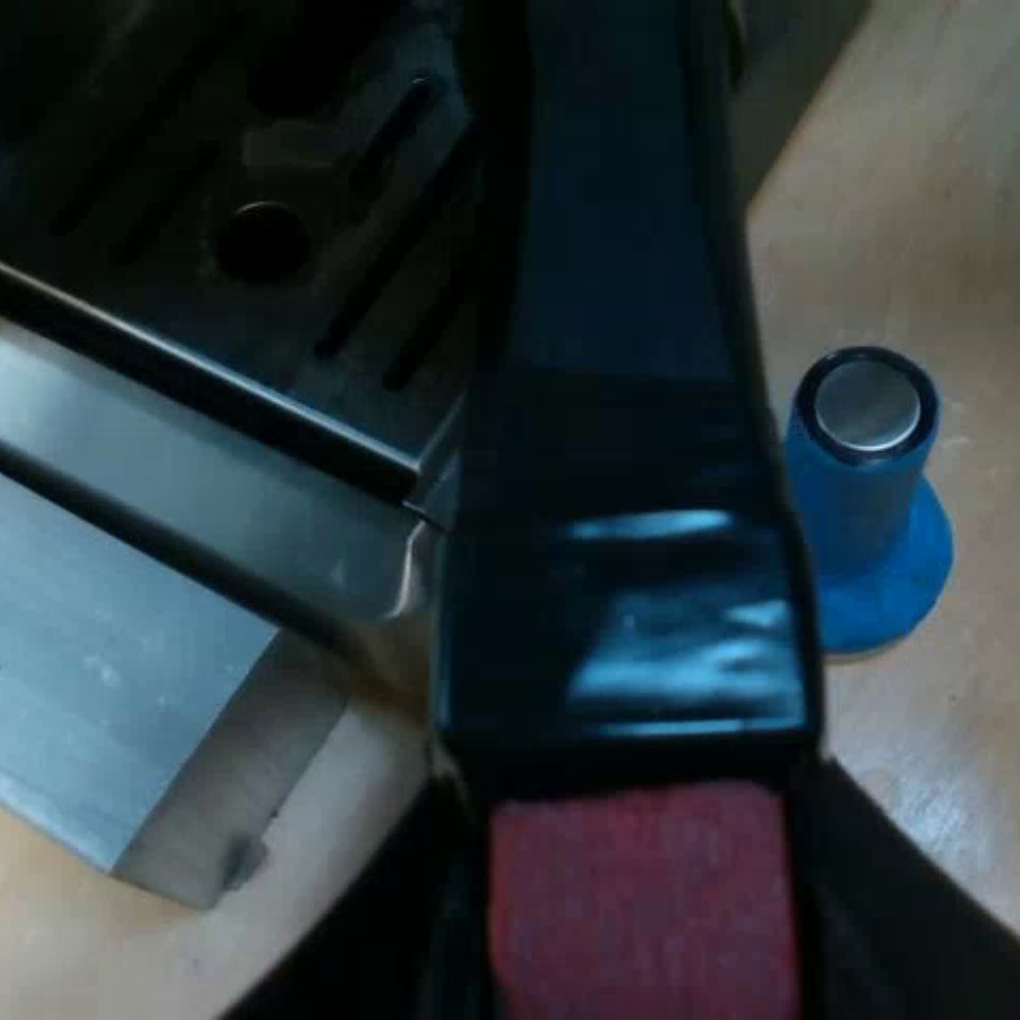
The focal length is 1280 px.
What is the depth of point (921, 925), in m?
0.073
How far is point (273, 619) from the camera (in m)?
0.244
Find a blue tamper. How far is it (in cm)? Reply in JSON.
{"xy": [865, 404], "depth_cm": 22.6}
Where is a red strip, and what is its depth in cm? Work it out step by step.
Location: (642, 902)
Edges: (491, 901), (791, 901)
Size in the image = 791 − 491 = 300 px
Actual size ≈ 1.9 cm
Distance from the camera = focal length × actual size ÷ size in the image = 1280 × 1.9 ÷ 300 = 8.1 cm
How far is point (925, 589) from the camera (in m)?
0.271
